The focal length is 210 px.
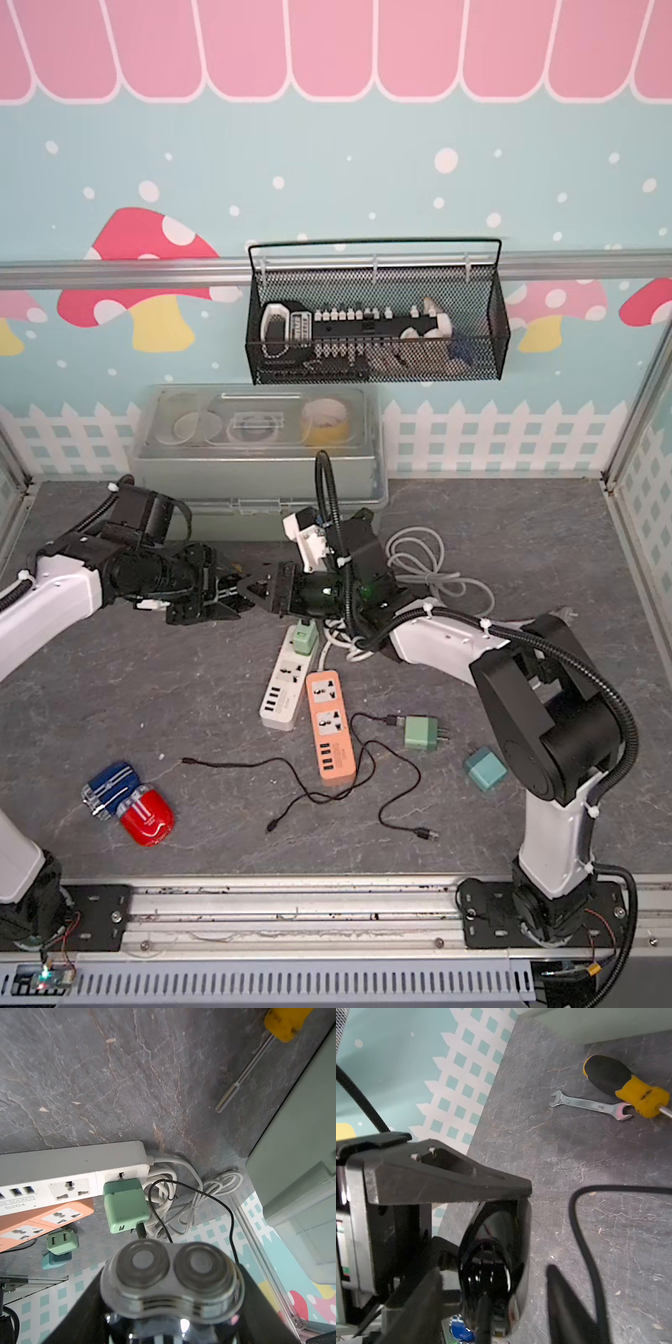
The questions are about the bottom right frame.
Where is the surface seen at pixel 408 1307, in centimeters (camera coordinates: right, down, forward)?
(-3.4, 4.3, 7.4)

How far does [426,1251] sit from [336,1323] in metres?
0.735

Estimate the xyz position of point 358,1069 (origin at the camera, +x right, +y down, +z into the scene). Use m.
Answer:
(-0.345, -0.234, 0.470)

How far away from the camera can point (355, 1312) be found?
4.83 inches

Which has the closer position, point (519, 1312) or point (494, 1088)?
point (519, 1312)

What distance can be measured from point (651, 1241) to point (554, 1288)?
0.150m

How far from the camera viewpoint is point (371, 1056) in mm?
475

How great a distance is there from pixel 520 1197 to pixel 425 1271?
8.1 centimetres

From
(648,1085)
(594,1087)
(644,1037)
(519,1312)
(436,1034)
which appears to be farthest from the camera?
(436,1034)

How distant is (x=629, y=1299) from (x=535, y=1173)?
0.183 metres

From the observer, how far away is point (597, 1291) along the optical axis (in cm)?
22.2

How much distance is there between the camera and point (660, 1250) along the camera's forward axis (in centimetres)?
19.0

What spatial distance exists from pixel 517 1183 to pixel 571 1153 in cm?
19.2

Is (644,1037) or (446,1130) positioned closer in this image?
(644,1037)

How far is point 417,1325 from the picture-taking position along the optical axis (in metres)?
0.074

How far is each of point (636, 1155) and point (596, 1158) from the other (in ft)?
0.142

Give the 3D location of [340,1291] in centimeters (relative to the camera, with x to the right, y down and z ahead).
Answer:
(-9.1, 6.0, 11.5)

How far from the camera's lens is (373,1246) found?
0.352ft

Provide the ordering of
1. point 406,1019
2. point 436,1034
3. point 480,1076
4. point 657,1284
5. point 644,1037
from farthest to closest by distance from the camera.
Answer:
1. point 480,1076
2. point 436,1034
3. point 406,1019
4. point 644,1037
5. point 657,1284

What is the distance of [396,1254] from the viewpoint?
12.8 centimetres

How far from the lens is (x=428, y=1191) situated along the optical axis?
102mm

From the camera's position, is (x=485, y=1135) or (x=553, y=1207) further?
(x=485, y=1135)

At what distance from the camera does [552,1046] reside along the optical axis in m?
0.381
